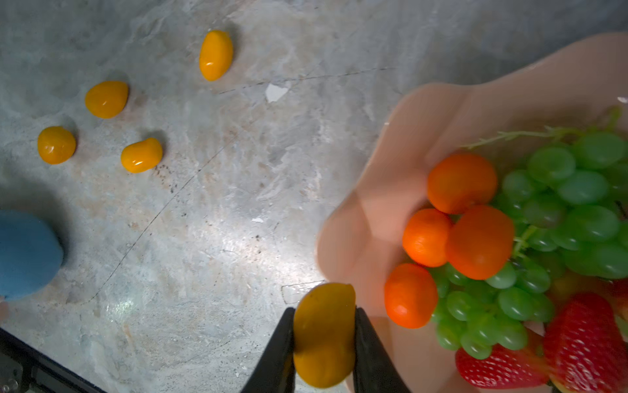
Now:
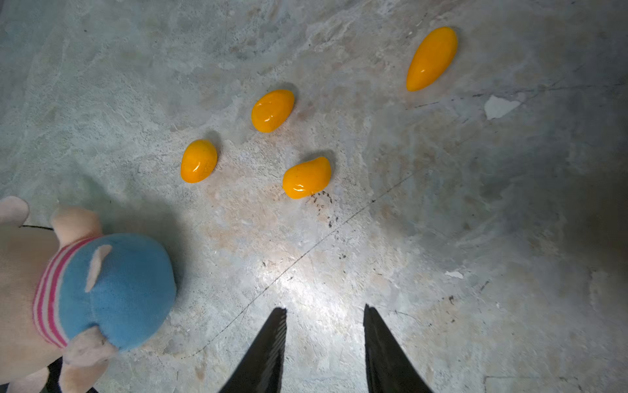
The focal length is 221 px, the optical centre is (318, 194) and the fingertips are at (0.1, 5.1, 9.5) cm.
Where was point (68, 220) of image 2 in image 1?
out of view
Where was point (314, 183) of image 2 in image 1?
[147, 159]
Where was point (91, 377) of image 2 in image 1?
out of view
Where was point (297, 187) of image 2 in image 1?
[134, 163]
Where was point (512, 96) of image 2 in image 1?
[282, 84]
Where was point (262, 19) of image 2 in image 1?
[91, 12]
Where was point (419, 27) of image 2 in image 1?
[215, 25]
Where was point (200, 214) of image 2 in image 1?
[72, 189]
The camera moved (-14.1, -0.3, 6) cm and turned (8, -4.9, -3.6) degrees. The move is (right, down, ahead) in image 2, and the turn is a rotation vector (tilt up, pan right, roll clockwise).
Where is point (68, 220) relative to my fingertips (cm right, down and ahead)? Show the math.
Match in image 1: out of view, so can't triangulate
Estimated depth: about 16.9 cm
Right of the camera: about -19.3 cm
Down from the camera: about 1.9 cm
From the fingertips = (right, down, depth) - fingertips = (-19.3, 1.9, 16.9) - (0.1, 5.1, 9.5) = (-19.4, -3.2, 7.4) cm
Would closing now pinch that exact spot? no
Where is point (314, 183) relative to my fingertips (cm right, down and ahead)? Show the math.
Match in image 1: (147, 159)
Lens distortion: small
With the camera's turn undone = (147, 159) rotated by (-8, 4.9, 3.6) degrees = (179, 182)
Shift in x = 179 - 314 = -135 px
Pixels from centre = 179 - 318 = -139 px
Depth = (focal length * move right - pixels from centre * move ahead) / shift = (221 * (-14.1) - (-139) * 6) / (-135) = (-3116.1 - (-834)) / (-135) = -2282.1 / (-135) = 16.9 cm
Right of the camera = (x - centre x) * depth / focal length = (314 - 318) * 16.9 / 221 = -0.3 cm
Down from the camera = (y - centre y) * depth / focal length = (183 - 194) * 16.9 / 221 = -0.8 cm
From the fingertips = (right, down, depth) - fingertips = (-0.3, -0.8, 16.9) - (0.1, 5.1, 9.5) = (-0.4, -5.9, 7.4) cm
Would closing now pinch that exact spot? no
